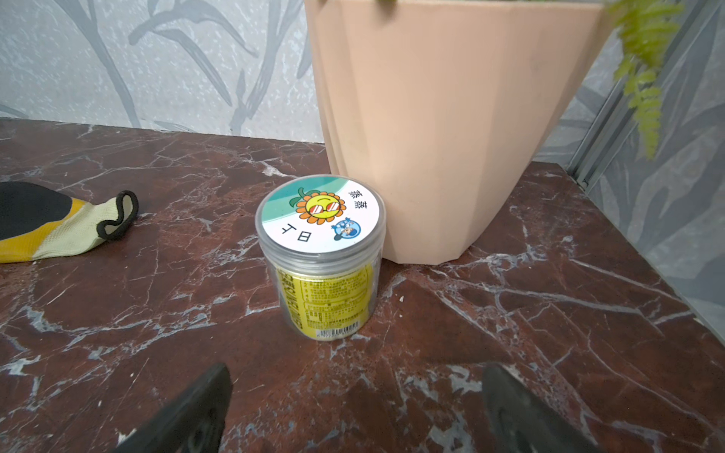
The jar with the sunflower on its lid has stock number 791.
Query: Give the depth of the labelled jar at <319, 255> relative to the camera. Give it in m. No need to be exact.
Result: 0.14 m
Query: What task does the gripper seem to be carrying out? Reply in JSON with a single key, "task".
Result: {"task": "reaching toward a small labelled jar on a marbled surface, possibly to pick it up"}
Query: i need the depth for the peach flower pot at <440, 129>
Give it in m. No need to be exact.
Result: 0.15 m
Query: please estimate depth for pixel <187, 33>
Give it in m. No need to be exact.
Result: 0.40 m
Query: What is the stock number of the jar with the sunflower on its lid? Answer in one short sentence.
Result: Its stock number is 791.
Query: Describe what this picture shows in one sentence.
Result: A clear jar with a yellow label and a sunflower cartoon on its lid stands on a dark reddish-brown marbled surface beside a large peach planter, with a striped fabric item to the left and dark gripper tips at the bottom edge.
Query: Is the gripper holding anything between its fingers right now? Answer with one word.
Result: No
